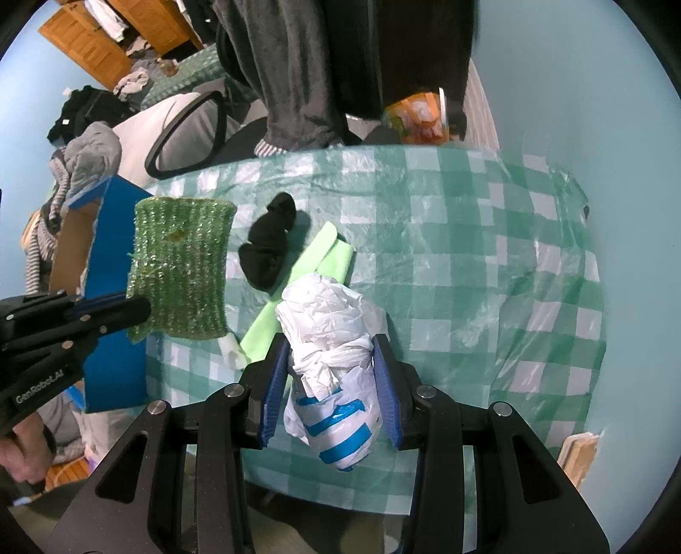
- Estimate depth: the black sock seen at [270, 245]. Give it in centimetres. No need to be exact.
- Approximately 24 centimetres.
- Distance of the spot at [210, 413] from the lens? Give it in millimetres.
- About 65 millimetres from the camera.
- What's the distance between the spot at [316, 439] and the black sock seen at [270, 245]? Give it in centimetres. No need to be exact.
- Looks like 18 centimetres.
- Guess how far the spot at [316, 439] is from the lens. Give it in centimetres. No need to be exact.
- 10 centimetres.
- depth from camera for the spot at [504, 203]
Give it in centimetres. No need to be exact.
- The camera is 22 centimetres from the spot at [504, 203].
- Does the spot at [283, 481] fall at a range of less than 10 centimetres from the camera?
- No
